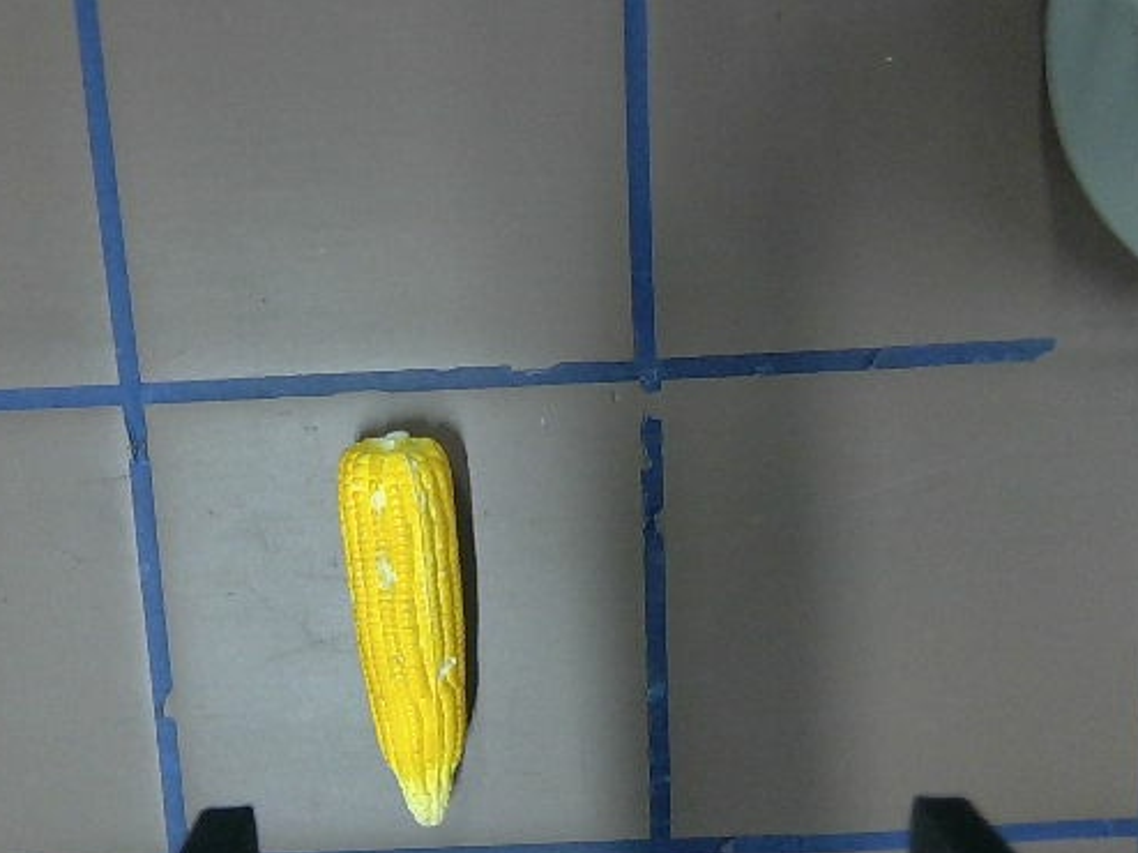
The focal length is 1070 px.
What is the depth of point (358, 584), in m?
0.468
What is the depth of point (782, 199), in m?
0.475
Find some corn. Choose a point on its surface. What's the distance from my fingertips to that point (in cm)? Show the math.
Where the fingertips would meet: pixel (574, 827), depth ≈ 16.0 cm
Corn: pixel (397, 499), depth ≈ 45.4 cm
Ahead = object depth - fingertip depth = 45.4 - 16.0 = 29.4 cm
Right of the fingertips ≈ -5.4 cm
Down from the fingertips ≈ -3.3 cm
Total distance = sqrt(ahead^2 + right^2 + down^2) = sqrt(29.4^2 + (-5.4)^2 + (-3.3)^2) = 30.1 cm
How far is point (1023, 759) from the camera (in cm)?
52.0
